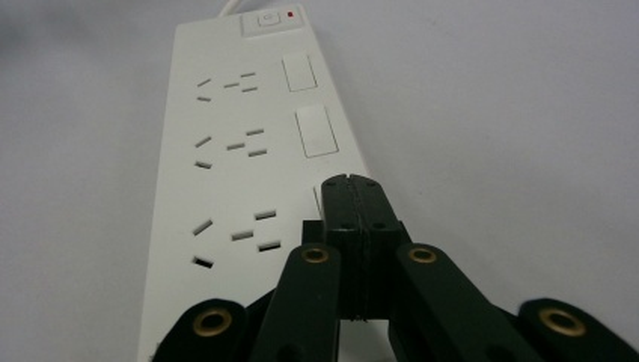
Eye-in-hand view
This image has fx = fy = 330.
the surface at (210, 249) camera range	11 centimetres
the surface at (187, 70) distance from viewpoint	18 centimetres
closer one (the surface at (35, 326), the surface at (48, 210))	The surface at (35, 326)
real distance the surface at (107, 282) to the surface at (35, 326)	3 centimetres
more distant: the surface at (107, 282) or the surface at (363, 257)	The surface at (107, 282)
